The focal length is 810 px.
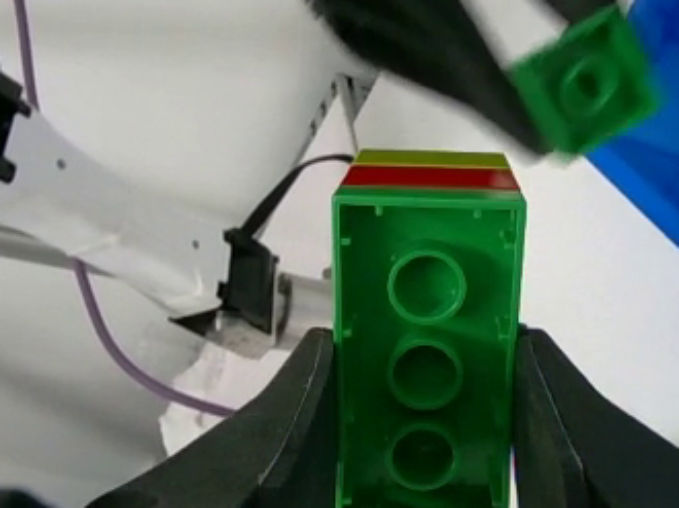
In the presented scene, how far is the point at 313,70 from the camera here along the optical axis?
3.085 feet

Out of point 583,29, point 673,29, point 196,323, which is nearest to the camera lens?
point 583,29

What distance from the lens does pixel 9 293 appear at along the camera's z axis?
1.193 meters

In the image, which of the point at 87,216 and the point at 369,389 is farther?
the point at 87,216

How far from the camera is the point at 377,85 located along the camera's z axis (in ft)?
2.728

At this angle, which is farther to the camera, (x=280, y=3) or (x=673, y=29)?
(x=280, y=3)

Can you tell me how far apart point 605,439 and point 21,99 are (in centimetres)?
48.1

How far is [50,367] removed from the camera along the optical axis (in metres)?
1.320

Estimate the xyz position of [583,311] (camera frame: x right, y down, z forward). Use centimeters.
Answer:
(14.2, 3.4, 45.8)

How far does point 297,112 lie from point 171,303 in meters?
0.421

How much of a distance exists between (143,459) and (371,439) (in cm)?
151.6

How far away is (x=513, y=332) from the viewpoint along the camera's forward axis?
129 millimetres

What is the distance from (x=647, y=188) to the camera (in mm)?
309

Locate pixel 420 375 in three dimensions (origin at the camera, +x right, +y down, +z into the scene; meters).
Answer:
(0.014, 0.020, 0.134)

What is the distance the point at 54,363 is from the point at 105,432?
0.204 m

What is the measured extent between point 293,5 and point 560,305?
1.736ft

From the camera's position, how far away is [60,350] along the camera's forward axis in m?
1.293

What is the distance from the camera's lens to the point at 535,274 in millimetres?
508

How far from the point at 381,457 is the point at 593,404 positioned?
2.8 centimetres

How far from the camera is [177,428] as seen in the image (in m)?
1.185

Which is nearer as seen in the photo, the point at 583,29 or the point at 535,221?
the point at 583,29

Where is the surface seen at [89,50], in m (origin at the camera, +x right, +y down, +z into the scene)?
(-0.265, -0.219, 0.899)

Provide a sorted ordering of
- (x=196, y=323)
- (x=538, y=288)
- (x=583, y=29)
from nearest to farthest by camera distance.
(x=583, y=29) → (x=538, y=288) → (x=196, y=323)
